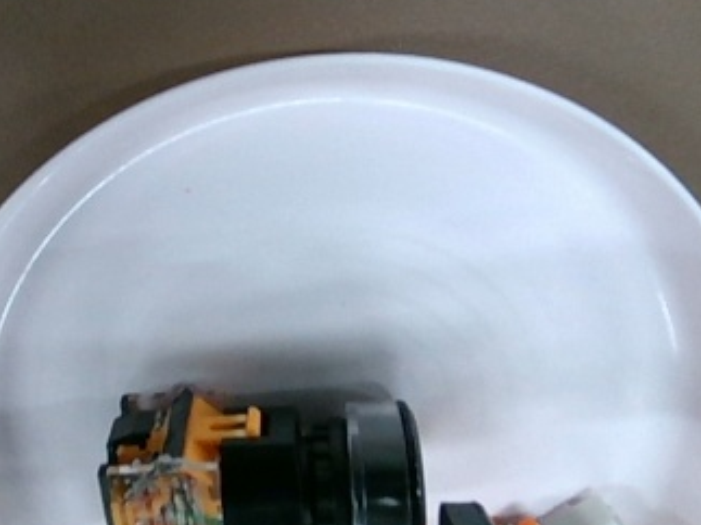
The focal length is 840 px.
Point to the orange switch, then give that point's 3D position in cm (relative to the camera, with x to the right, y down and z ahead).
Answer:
(252, 487), at (-2.1, 4.6, 17.5)

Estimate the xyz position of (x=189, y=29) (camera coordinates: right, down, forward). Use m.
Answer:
(-0.032, -0.047, 0.163)

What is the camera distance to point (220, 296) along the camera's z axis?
18.6 centimetres

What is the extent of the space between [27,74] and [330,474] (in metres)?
0.104

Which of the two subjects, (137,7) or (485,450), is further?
(485,450)

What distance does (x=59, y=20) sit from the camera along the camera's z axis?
0.521 feet

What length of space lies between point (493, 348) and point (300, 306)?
0.046 m

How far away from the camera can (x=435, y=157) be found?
17.8 centimetres

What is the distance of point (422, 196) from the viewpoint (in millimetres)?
182

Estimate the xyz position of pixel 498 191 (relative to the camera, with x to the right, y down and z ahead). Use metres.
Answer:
(0.031, -0.015, 0.183)

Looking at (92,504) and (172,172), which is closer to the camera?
(172,172)

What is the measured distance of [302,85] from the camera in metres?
0.163

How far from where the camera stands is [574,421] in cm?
21.2

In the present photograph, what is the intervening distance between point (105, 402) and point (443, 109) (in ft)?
0.332

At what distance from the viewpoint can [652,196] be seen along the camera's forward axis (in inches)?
7.20

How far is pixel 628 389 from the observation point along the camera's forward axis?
0.210 m

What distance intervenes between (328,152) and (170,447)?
0.233 ft

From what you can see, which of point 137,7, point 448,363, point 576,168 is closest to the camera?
point 137,7
